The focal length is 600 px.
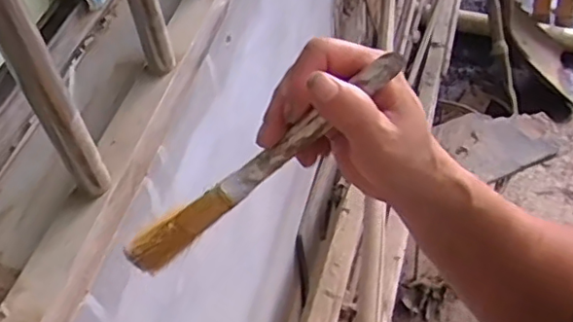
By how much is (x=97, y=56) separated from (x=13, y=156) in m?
0.12

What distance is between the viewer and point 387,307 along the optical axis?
108.3 cm

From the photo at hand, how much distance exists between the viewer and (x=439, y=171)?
1.071ft

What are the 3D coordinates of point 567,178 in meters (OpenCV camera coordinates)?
(0.798, 0.050, 1.679)

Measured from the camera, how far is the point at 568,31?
1.97 m

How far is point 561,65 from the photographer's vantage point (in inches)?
75.86

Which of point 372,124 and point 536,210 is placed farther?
point 536,210

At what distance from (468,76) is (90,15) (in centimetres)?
168.7

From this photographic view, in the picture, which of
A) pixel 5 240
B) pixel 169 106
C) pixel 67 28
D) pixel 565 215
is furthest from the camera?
pixel 565 215

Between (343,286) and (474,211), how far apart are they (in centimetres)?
77.6

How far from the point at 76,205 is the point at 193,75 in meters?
0.17

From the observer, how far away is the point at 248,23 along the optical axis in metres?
0.65

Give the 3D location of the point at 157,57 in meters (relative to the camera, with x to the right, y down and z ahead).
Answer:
(-0.102, -0.082, 0.476)

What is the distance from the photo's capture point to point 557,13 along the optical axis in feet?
7.05

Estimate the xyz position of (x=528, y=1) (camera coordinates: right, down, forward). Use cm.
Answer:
(89.9, -59.1, 217.1)

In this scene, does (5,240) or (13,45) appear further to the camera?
(5,240)

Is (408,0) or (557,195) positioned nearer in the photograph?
(557,195)

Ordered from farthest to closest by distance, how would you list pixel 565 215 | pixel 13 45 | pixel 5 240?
1. pixel 565 215
2. pixel 5 240
3. pixel 13 45

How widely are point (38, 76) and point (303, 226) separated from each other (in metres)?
0.88

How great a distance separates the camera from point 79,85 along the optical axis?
517 millimetres

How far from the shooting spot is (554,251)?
0.37 m

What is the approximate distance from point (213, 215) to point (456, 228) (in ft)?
0.46

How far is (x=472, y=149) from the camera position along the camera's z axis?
1.45 m
